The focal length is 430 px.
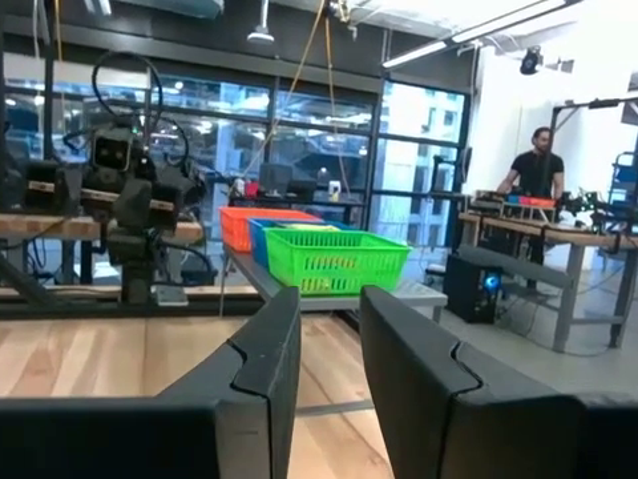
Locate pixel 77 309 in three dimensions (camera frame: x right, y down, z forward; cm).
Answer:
(-38.8, 11.2, 67.8)

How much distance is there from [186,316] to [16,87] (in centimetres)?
363.2

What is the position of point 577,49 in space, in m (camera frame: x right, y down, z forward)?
(2.437, -1.789, 4.187)

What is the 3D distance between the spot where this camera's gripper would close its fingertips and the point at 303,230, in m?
0.451

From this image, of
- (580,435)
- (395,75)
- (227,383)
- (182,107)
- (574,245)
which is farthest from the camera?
(395,75)

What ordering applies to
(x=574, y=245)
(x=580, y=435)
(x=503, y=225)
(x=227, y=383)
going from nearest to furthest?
(x=580, y=435) → (x=227, y=383) → (x=574, y=245) → (x=503, y=225)

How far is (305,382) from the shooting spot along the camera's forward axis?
56.1 centimetres

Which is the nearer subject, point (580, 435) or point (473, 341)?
point (580, 435)

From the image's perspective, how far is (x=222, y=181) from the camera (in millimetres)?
4147

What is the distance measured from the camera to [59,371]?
20.19 inches

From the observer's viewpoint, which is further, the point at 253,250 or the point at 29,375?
the point at 253,250

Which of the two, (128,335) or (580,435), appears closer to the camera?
(580,435)

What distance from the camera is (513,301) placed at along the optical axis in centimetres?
345.4

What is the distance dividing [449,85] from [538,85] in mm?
859

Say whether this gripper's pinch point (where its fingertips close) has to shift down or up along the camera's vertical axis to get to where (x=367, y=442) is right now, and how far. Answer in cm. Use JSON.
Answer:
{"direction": "down", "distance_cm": 19.1}

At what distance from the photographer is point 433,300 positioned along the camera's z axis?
0.519m

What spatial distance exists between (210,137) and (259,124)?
509 millimetres

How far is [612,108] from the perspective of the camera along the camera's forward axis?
12.598ft

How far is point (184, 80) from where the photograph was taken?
4053 millimetres

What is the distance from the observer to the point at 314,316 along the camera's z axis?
822 mm

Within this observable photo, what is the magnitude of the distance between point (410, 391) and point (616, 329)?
12.810 ft

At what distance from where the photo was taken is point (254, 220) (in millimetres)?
614

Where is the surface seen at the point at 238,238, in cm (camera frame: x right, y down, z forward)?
(-12.4, -0.1, 66.3)

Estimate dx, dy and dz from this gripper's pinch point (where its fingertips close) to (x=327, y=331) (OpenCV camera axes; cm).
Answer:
(0.9, 14.0, 64.1)

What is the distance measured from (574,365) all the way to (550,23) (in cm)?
319.0

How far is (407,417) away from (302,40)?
467.7 cm

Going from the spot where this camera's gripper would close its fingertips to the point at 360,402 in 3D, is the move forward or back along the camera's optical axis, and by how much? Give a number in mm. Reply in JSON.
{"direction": "forward", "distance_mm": 417}
